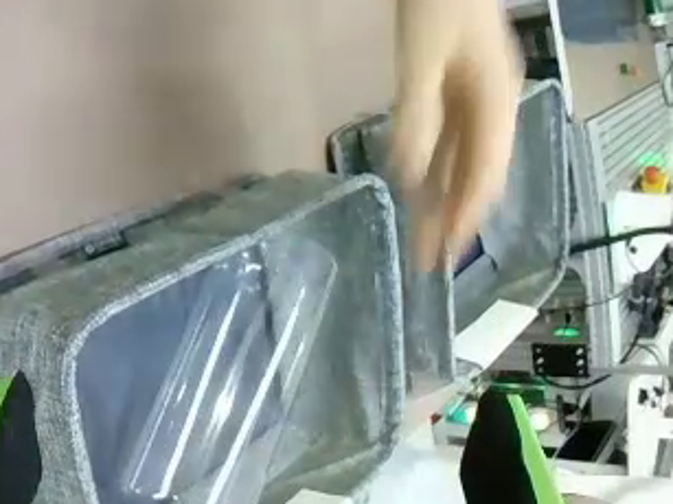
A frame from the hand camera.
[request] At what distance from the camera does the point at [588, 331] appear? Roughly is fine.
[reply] 1.44 meters
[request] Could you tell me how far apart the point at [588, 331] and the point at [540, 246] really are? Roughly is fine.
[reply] 0.75 meters
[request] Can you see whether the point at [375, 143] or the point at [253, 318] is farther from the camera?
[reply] the point at [375, 143]
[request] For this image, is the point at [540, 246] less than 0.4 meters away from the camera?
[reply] no
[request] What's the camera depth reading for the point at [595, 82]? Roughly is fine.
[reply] 1.34 meters
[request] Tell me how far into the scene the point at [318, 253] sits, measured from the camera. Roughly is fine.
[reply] 0.50 meters
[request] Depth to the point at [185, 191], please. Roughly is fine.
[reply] 0.46 meters
